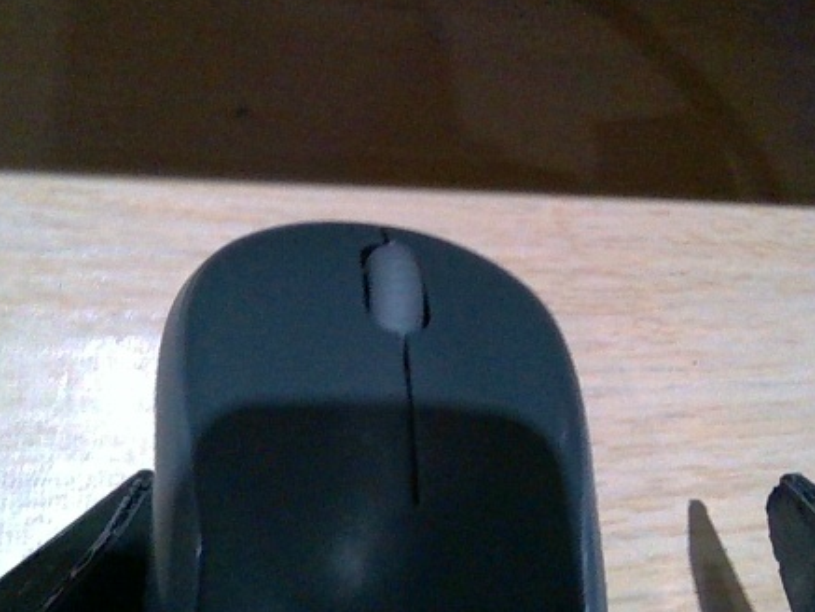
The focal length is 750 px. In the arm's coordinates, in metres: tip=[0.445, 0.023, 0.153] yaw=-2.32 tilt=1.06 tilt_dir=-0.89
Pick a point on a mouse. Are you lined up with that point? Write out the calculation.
Mouse: at (372, 534)
Going straight down, the gripper lands at: (457, 503)
Gap right in the image ≈ -0.015 m
Gap up in the image ≈ -0.010 m
Image right, in the arm's axes = (cos(yaw), sin(yaw)) = (cos(-2.32), sin(-2.32)) = (-0.681, -0.732)
Image up, in the arm's axes = (-sin(yaw), cos(yaw)) = (0.732, -0.681)
Move = gap right × image right + gap up × image up = -0.015 × (-0.681, -0.732) + (-0.010) × (0.732, -0.681) = (0.003, 0.018) m
New position = tip + move = (0.445, 0.023) + (0.003, 0.018) = (0.448, 0.041) m
Distance to move = √(0.003² + 0.018²) = 0.018 m
Lined up (within 0.02 m)? 0.018 < 0.02, so yes
